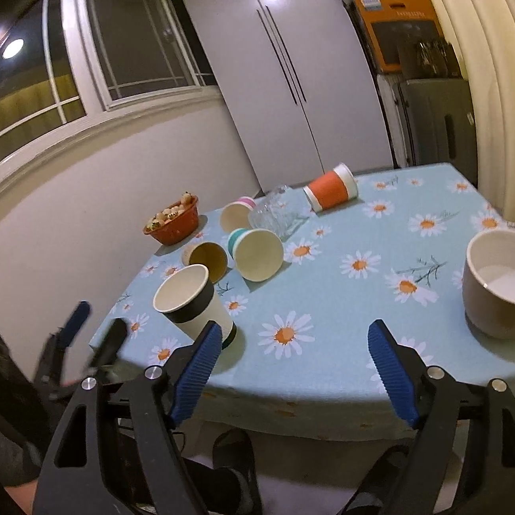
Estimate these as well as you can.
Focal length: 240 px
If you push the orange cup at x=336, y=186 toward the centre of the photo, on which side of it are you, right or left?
right

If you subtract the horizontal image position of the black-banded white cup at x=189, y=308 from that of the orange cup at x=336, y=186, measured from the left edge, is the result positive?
yes

